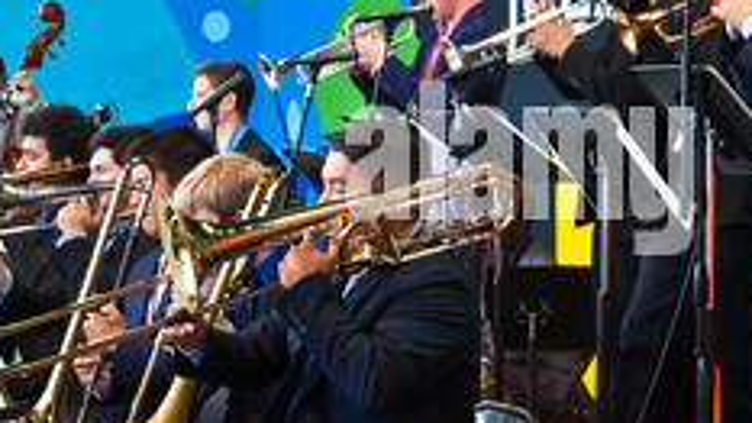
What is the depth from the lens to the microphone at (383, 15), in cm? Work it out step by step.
Edges: (345, 25), (432, 10)
True span across the view ~ 29.0 cm
Span in pixels = sqrt((432 - 345)**2 + (25 - 10)**2) = 88 px
Focal length ~ 1680 px
Distance from the camera = focal length * true span / span in pixels = 1680 * 29.0 / 88 = 553.6 cm
